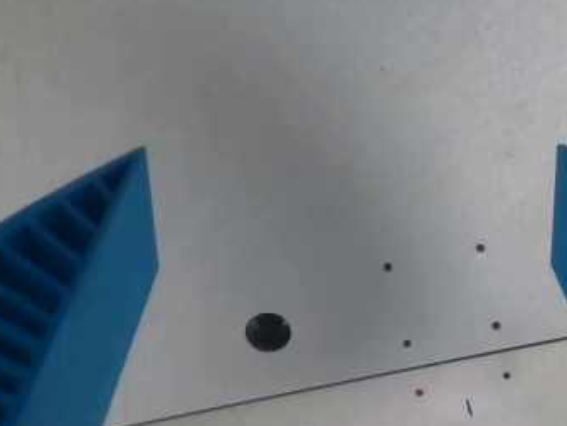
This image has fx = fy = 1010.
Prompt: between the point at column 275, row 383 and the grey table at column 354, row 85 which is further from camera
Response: The point at column 275, row 383, I'd say.

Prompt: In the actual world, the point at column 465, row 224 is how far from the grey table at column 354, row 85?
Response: 70 mm

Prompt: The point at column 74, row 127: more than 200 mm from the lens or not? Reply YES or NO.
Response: YES

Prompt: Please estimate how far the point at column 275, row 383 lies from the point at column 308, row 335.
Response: They're about 26 mm apart.

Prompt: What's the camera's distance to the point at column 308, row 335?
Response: Its depth is about 403 mm.

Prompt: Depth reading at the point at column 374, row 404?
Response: I'd say 416 mm.

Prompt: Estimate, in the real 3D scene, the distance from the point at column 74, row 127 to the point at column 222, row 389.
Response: It's about 124 mm.

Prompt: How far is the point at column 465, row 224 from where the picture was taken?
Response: Its depth is about 377 mm.

